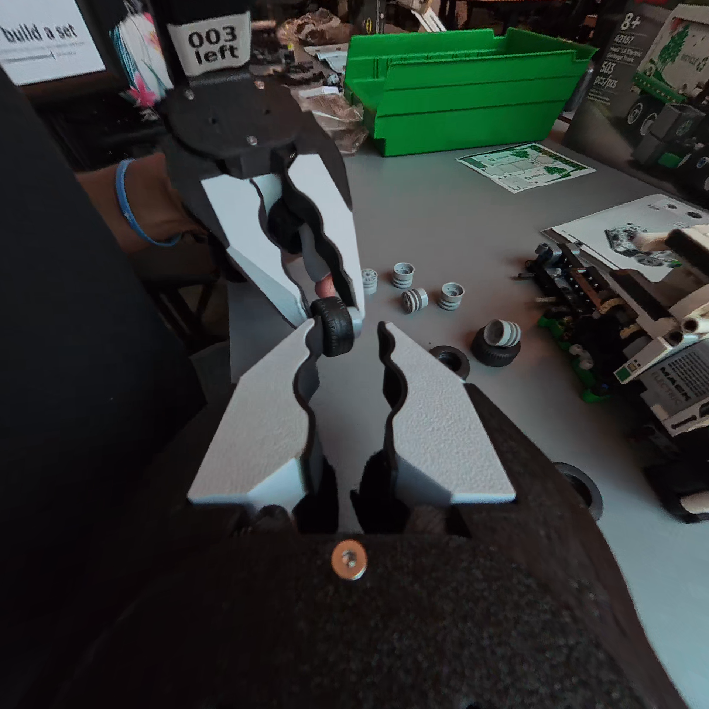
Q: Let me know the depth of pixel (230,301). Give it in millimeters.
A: 254 mm
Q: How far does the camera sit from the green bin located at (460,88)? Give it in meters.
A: 0.380 m
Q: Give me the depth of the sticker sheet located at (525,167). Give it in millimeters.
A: 410 mm
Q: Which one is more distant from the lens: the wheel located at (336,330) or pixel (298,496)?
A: the wheel located at (336,330)
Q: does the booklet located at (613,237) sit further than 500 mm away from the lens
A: nope
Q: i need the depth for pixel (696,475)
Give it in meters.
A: 0.140 m
